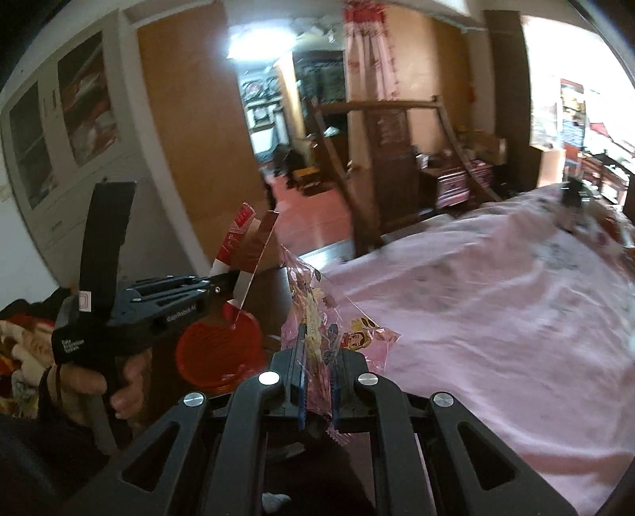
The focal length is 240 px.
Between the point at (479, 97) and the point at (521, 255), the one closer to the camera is the point at (521, 255).
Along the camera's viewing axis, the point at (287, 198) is 3.1 m out.
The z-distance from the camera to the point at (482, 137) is 1.6 m.
